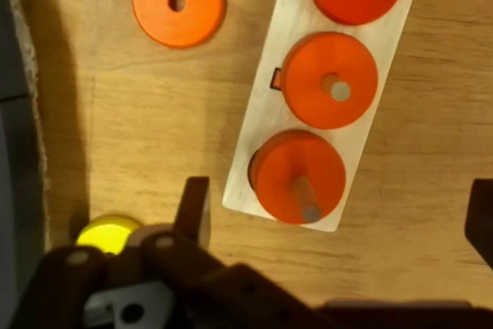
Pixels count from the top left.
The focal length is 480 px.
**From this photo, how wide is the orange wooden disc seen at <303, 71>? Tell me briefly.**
That'd be about 3.8 centimeters.

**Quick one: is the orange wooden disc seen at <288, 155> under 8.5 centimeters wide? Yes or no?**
Yes

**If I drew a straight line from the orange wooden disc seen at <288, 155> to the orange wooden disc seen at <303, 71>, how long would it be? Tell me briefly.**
Estimated: 3.4 centimeters.

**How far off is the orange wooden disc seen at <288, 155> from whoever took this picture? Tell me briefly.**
It's roughly 19.3 centimeters from the lens.

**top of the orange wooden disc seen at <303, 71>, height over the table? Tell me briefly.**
Its top is 3.2 centimeters up.

